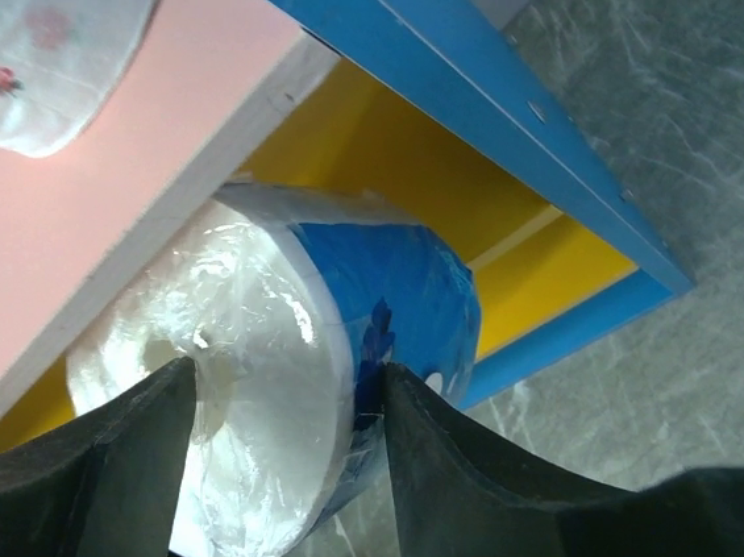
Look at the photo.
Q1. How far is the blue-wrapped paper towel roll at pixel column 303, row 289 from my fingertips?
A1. 3.1 centimetres.

